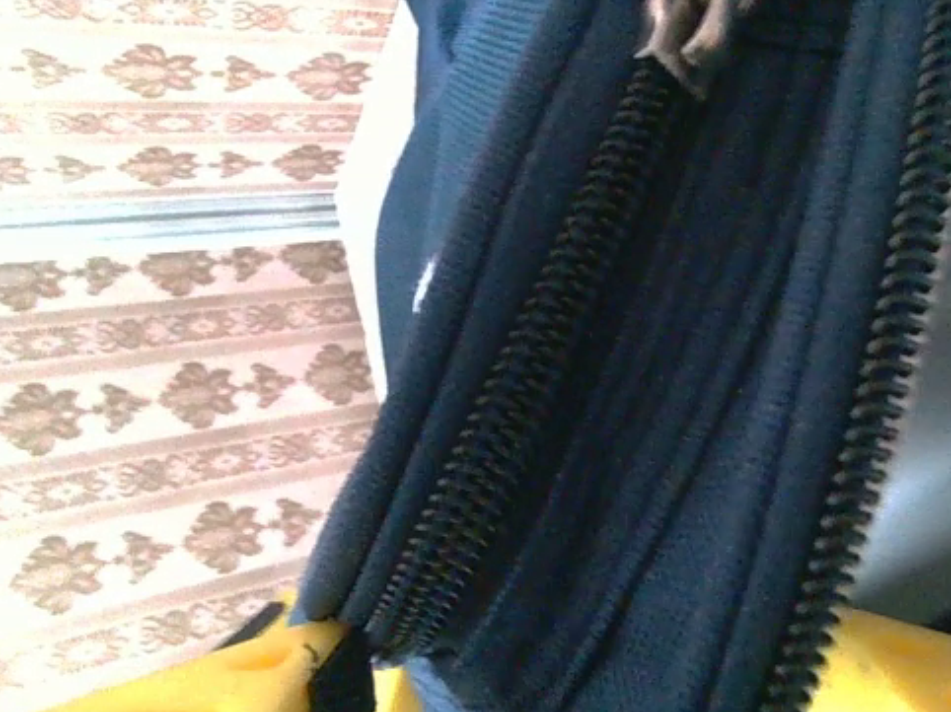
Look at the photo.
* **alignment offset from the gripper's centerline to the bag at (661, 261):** 0.9 cm right / 4.5 cm up
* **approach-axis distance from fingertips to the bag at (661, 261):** 1.2 cm
